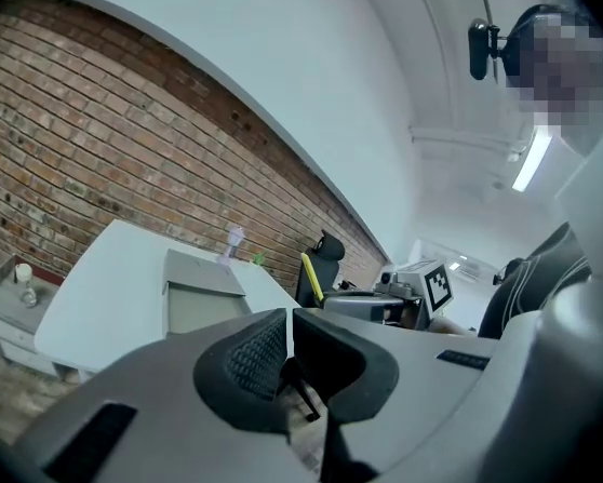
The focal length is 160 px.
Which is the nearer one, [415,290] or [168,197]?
[415,290]

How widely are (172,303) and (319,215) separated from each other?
1.014m

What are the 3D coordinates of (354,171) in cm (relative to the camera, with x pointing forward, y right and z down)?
(102.8, 36.8, -47.0)

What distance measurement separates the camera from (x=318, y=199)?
3.579ft

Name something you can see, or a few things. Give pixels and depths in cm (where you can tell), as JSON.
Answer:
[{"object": "desk", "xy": [103, 284]}, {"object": "box", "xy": [200, 302], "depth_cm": 36.6}]

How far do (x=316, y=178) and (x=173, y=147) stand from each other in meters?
0.806

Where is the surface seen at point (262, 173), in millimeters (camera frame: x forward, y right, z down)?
(756, -194, -341)

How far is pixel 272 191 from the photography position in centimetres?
83.8

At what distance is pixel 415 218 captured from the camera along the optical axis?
282.9 centimetres

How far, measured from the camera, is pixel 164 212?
527 millimetres

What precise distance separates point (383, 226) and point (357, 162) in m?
0.947

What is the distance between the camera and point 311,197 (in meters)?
1.042

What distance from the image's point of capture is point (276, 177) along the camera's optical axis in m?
0.817

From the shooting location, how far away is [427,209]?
2.725 meters

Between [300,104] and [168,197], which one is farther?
[300,104]

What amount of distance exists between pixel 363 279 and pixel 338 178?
1.873 metres

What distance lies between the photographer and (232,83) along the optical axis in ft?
1.343

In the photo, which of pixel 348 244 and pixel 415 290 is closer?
pixel 415 290
